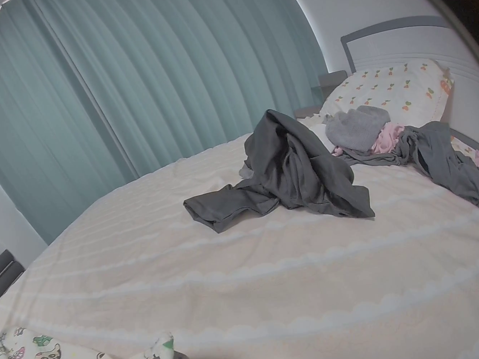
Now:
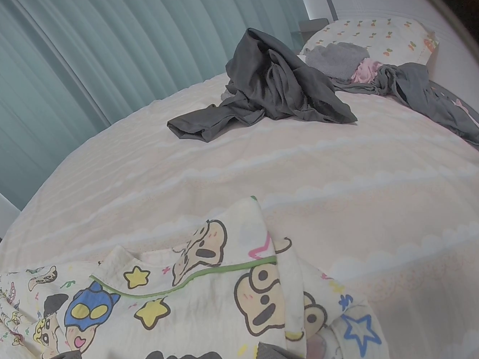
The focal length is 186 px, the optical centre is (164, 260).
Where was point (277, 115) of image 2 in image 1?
[292, 206]
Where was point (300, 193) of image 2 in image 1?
[295, 325]
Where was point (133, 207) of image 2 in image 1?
[138, 299]
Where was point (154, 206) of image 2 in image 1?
[156, 306]
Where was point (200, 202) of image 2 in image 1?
[197, 316]
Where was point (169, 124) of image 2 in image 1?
[185, 203]
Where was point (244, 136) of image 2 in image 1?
[255, 232]
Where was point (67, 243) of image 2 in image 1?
[76, 314]
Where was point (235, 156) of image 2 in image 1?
[240, 260]
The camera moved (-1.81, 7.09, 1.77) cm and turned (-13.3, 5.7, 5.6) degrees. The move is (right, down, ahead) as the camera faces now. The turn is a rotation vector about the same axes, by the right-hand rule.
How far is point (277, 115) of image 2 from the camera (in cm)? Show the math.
In image 1: (292, 206)
Lens distortion: too large to triangulate
Estimated depth ≈ 21.7 cm
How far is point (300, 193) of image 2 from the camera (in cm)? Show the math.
In image 1: (295, 325)
Lens distortion: too large to triangulate
Estimated depth ≈ 13.7 cm
